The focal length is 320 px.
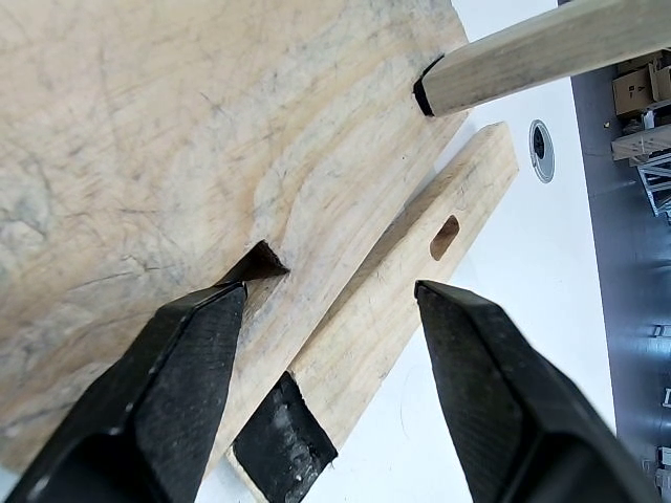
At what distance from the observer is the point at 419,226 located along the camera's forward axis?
15.5 cm

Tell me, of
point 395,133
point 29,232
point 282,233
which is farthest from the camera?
point 395,133

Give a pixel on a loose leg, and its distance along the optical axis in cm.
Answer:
(398, 304), 14.5 cm

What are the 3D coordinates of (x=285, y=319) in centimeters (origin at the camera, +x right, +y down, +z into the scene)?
(-1.6, 1.6, 10.9)

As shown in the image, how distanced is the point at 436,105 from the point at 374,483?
0.184 m

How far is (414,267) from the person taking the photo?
0.152 metres

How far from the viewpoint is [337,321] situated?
0.124 metres

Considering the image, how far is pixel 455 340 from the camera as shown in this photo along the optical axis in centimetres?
7.4

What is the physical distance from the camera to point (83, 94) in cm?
7.9

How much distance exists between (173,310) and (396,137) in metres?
0.120

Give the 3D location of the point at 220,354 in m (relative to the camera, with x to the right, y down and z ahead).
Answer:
(-0.027, 0.020, 0.078)

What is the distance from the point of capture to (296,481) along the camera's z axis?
114 millimetres

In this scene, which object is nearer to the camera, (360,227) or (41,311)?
(41,311)

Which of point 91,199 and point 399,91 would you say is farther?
point 399,91

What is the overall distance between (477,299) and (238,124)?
87 mm

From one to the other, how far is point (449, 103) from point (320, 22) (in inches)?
2.74

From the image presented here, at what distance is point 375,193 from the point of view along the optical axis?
135 millimetres

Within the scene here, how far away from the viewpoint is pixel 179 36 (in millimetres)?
91
